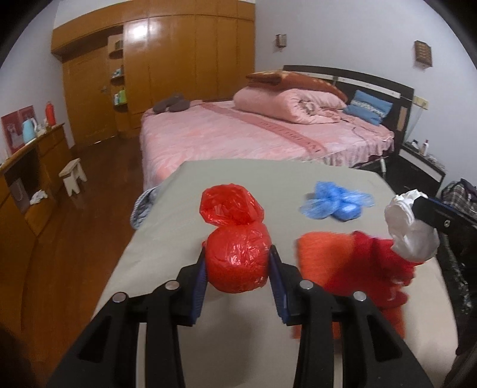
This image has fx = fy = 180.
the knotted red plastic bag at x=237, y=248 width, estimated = 1.6 in
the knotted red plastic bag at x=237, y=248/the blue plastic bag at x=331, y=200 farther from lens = the blue plastic bag
